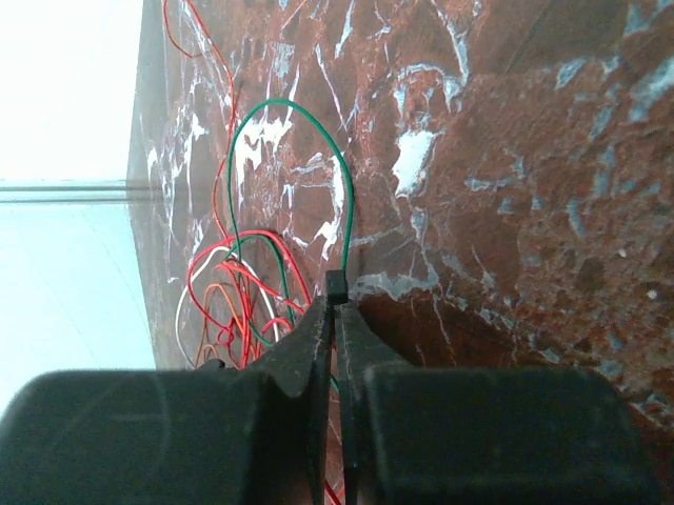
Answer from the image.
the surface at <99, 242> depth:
67.3 centimetres.
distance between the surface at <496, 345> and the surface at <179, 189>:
32.4 centimetres.
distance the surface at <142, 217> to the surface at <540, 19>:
56.0 centimetres.
